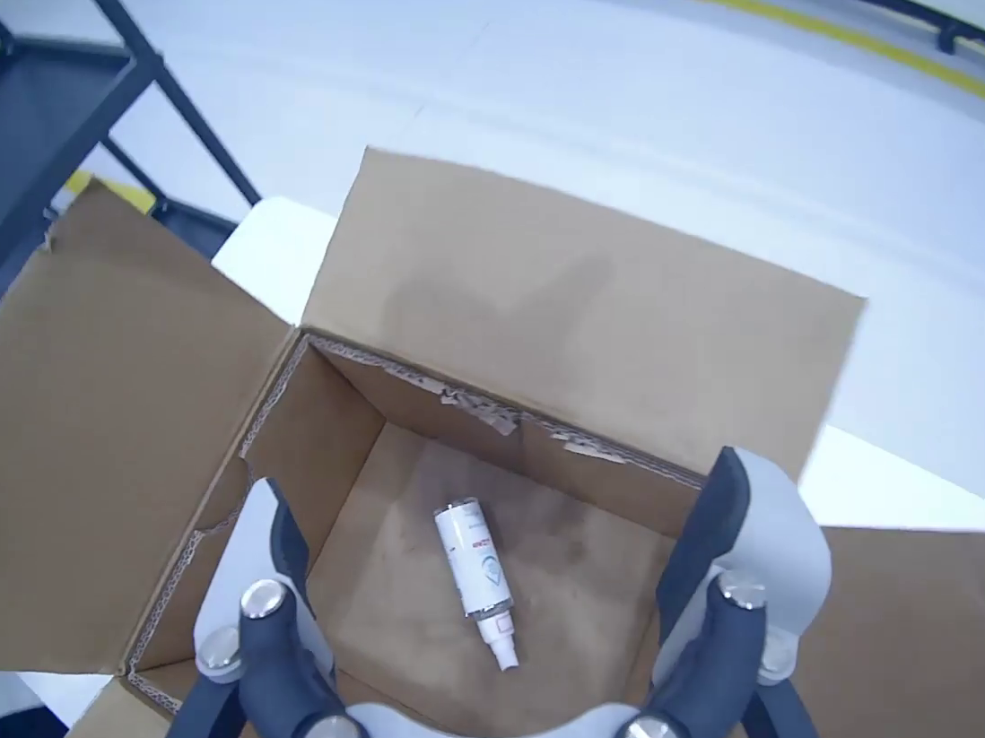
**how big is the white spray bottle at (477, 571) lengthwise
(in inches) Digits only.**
5.3

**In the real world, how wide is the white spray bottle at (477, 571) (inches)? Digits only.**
1.5

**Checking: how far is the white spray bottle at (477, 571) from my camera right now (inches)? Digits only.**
13.3

